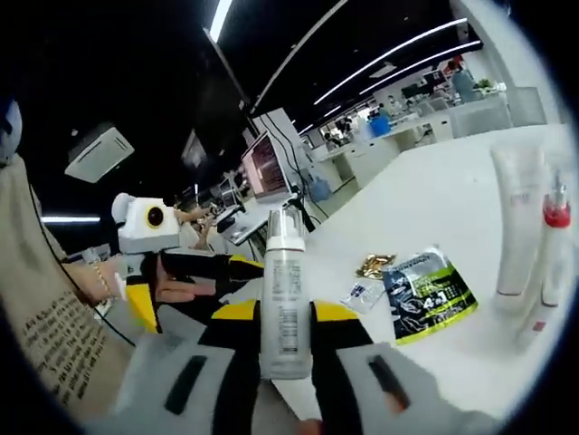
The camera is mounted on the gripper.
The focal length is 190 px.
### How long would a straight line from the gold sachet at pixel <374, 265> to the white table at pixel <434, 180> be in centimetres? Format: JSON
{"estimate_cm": 37.1}

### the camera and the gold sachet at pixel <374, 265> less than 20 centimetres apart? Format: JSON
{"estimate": false}

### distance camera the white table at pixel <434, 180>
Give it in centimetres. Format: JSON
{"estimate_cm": 44.9}

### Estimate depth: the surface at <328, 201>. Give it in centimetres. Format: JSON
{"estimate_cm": 350.4}

